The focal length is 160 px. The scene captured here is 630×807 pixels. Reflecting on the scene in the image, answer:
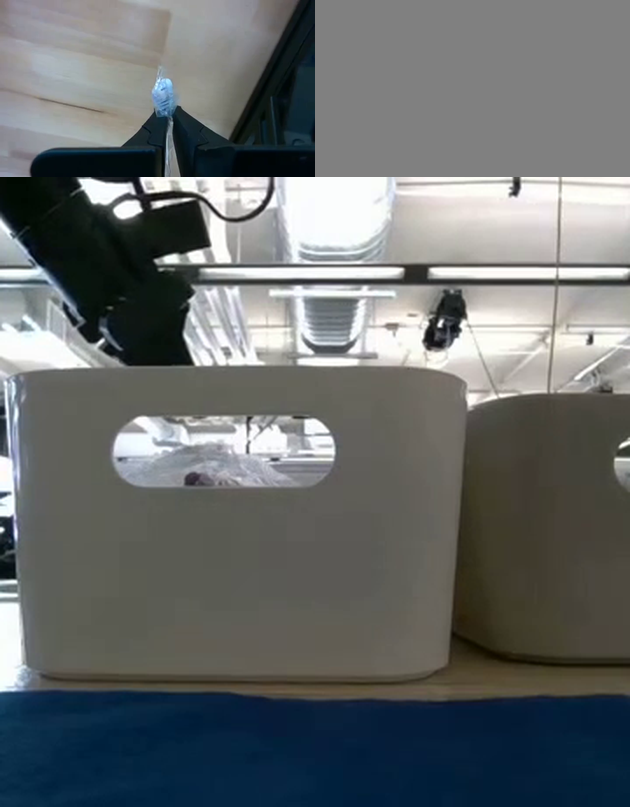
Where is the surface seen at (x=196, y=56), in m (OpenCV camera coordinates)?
(0.031, -0.024, 0.126)

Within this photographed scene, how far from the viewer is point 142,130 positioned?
0.07 metres

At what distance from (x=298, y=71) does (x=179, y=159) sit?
3.83 inches

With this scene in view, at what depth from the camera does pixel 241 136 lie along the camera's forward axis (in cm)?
14.7

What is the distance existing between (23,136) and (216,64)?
0.20 meters

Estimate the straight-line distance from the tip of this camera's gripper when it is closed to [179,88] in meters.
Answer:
0.04

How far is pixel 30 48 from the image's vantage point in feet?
0.41

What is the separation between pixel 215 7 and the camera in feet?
0.36

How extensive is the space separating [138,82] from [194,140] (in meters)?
0.08

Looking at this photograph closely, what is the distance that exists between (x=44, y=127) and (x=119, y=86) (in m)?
0.09

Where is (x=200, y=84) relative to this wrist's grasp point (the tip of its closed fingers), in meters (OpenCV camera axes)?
(0.027, -0.020, 0.027)

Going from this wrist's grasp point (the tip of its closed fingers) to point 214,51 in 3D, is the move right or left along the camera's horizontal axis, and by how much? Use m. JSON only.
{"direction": "right", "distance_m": 0.034}

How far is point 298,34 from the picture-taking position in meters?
0.11

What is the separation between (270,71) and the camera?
0.12m

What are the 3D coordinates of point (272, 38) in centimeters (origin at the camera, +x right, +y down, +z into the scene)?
(8.6, -3.6, 11.8)

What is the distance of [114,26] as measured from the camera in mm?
118

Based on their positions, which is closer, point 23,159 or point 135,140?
point 135,140

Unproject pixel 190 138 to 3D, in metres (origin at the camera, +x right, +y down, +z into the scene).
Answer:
(0.014, 0.021, 0.065)

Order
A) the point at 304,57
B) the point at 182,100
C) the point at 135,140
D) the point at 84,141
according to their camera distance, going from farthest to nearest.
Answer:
1. the point at 84,141
2. the point at 182,100
3. the point at 304,57
4. the point at 135,140

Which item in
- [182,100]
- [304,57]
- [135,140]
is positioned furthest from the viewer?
[182,100]

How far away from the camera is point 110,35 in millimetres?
121

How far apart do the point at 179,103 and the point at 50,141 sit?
0.464 feet

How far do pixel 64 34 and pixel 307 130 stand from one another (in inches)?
7.20

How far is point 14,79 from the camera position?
138 mm

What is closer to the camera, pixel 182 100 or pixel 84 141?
pixel 182 100

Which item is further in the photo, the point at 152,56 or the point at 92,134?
the point at 92,134

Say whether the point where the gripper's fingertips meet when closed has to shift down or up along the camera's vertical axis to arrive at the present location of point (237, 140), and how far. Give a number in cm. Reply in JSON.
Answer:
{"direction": "down", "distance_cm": 3.2}
